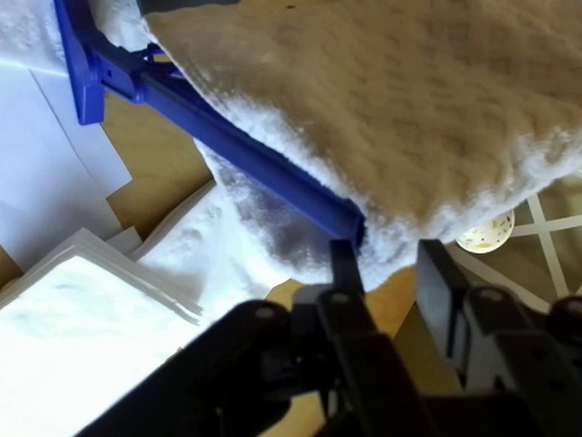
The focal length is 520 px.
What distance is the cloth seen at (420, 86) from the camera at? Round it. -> 9 in
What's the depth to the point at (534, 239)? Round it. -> 51 in
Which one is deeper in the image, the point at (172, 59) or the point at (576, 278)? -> the point at (576, 278)
